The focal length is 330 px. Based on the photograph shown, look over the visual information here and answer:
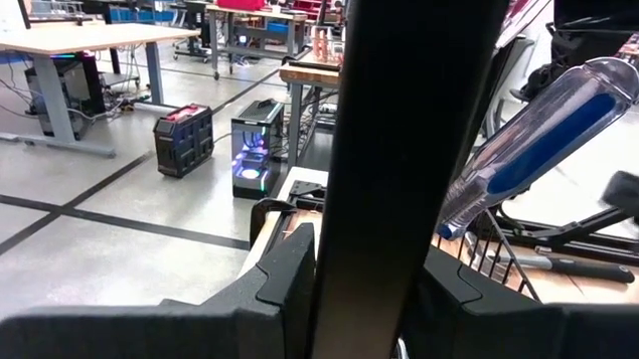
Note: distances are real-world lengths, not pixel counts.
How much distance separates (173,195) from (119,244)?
0.464 m

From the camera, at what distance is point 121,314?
0.035 metres

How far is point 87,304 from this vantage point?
1.237 metres

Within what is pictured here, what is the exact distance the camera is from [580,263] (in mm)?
571

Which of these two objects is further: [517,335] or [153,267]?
[153,267]

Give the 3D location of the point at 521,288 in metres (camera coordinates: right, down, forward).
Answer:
(0.324, 0.174, 0.512)

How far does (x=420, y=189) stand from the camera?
63 mm

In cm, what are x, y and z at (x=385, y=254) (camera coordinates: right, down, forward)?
(1.4, 1.6, 7.0)

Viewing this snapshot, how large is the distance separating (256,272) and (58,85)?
2689mm

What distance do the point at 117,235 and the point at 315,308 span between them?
1.807 metres

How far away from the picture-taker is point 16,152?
7.044ft

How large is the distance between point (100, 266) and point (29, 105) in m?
2.050

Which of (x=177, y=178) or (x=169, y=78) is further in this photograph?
(x=169, y=78)

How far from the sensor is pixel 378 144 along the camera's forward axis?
60mm

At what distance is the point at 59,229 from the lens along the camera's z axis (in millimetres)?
1566

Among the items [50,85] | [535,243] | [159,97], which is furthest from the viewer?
[159,97]

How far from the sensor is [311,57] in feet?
6.329
